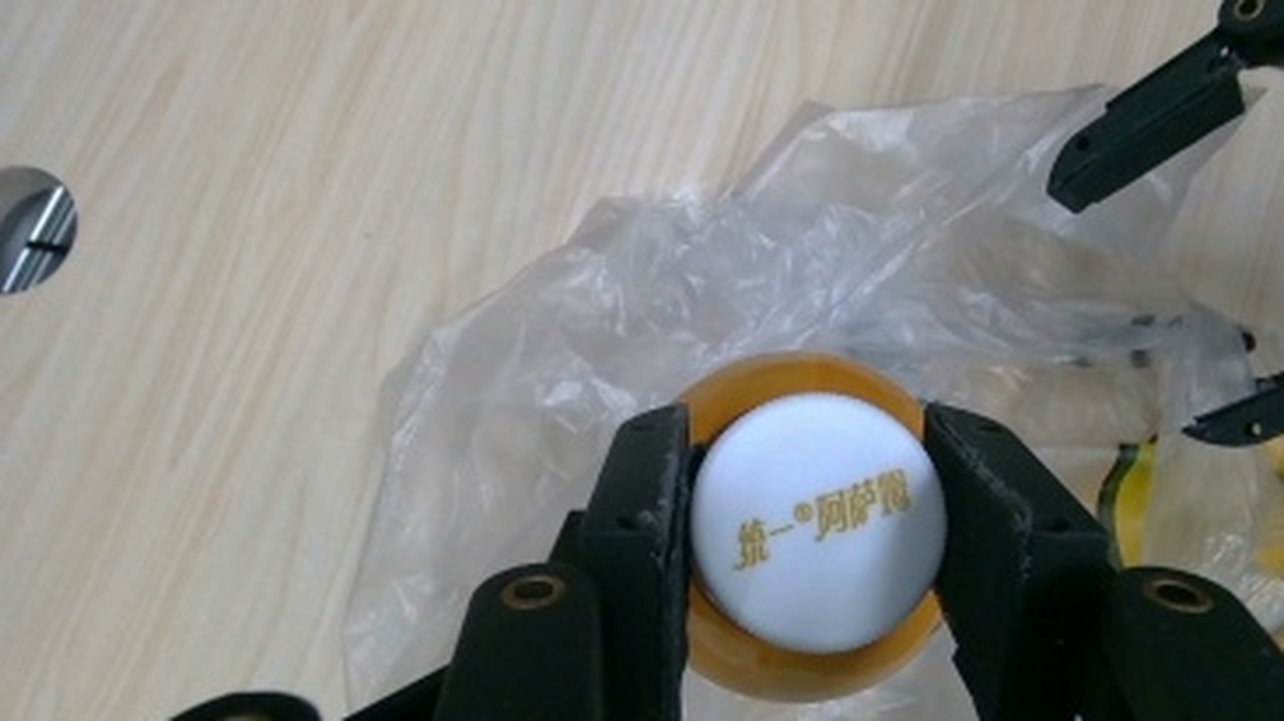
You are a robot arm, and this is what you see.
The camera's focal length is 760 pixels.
1. would the white cap be more than 0.6 inches across
A: No
B: Yes
B
2. Looking at this photo, what's the depth of the white cap?
A: 2.3 inches
B: 3.6 inches
C: 1.5 inches
D: 1.0 inches
B
